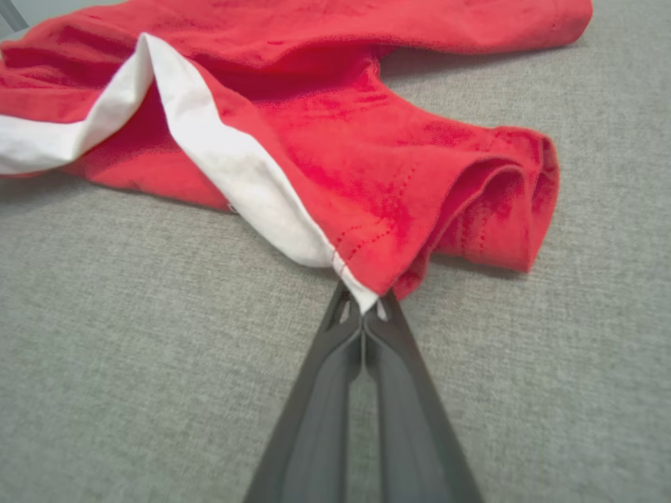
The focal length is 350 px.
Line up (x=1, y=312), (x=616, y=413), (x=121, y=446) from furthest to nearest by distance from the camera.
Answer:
1. (x=1, y=312)
2. (x=121, y=446)
3. (x=616, y=413)

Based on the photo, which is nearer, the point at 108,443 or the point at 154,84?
the point at 108,443

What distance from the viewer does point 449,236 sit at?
10.2 cm

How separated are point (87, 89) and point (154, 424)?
15.4 cm

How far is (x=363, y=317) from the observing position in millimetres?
81

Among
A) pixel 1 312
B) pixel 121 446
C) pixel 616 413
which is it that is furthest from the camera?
pixel 1 312

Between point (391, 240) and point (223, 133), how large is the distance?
7.1 cm

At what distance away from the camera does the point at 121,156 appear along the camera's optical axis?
159 millimetres

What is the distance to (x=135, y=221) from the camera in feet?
0.483

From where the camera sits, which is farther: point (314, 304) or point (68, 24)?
point (68, 24)

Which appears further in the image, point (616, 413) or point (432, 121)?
point (432, 121)

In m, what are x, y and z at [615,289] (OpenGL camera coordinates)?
(0.081, -0.011, -0.095)

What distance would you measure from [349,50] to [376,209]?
0.308 feet

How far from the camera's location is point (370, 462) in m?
0.085

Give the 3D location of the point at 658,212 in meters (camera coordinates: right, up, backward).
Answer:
(0.105, 0.013, -0.105)

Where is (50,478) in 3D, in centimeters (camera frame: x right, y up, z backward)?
(-8.7, -7.0, -10.5)

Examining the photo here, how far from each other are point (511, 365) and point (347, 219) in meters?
0.060

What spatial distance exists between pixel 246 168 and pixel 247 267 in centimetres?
3.4

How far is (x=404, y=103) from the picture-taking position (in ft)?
0.458

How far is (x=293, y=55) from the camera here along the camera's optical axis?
5.94 inches

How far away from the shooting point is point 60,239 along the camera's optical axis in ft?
0.499

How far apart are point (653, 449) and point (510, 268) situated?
0.054m

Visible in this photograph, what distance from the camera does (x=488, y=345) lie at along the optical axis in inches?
3.74
